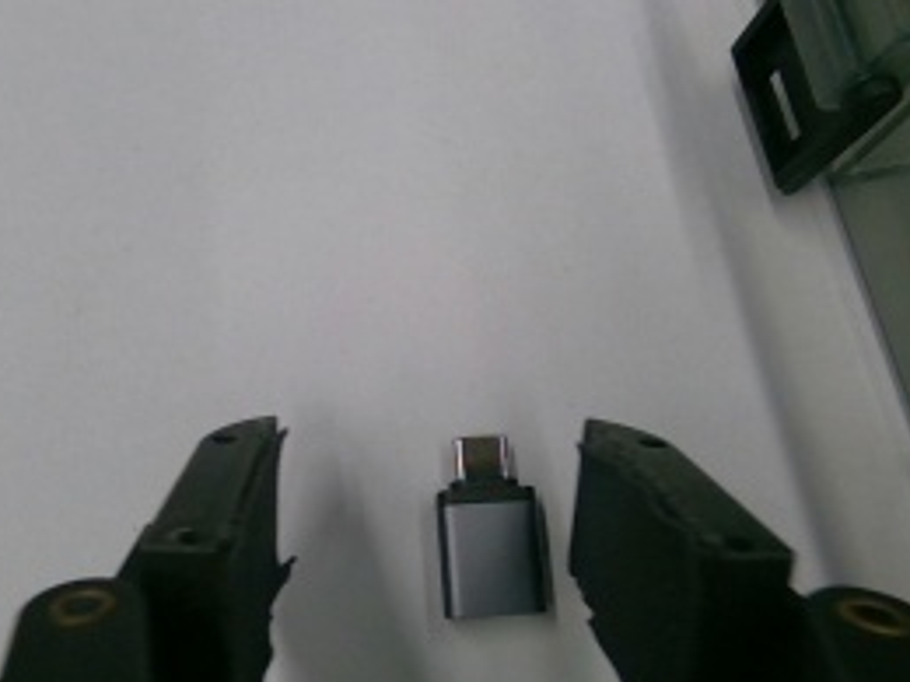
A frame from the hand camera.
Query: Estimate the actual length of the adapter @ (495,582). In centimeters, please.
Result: 2.6
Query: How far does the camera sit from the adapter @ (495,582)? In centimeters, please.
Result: 10.9
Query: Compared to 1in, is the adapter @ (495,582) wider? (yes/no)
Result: No.
